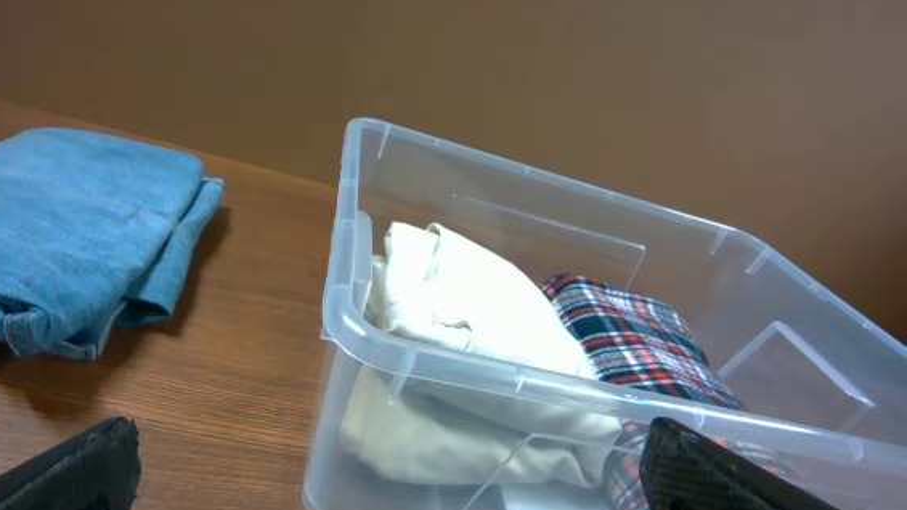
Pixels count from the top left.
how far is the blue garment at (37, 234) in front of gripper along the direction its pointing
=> 21.1 cm
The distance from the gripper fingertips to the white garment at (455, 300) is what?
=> 24.4 cm
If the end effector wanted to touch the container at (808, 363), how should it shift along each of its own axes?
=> 30.2 cm to the right, 16.2 cm down, 23.5 cm forward
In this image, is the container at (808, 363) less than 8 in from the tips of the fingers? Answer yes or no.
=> no
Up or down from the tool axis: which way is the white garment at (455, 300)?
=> down
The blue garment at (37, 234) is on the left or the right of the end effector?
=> left
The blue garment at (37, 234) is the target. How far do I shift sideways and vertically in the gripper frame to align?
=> 21.3 cm to the left, 5.0 cm down
